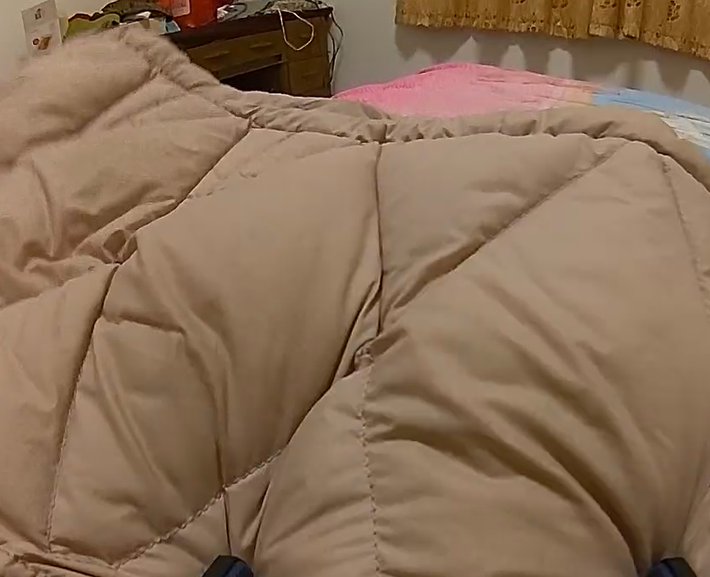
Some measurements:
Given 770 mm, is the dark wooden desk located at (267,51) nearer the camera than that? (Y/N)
N
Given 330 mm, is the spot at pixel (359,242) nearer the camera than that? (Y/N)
Y
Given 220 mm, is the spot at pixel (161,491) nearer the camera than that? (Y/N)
Y
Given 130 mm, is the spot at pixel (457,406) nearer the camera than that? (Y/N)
Y
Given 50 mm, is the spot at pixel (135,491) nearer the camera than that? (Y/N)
N
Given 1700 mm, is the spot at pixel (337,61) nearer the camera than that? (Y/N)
N
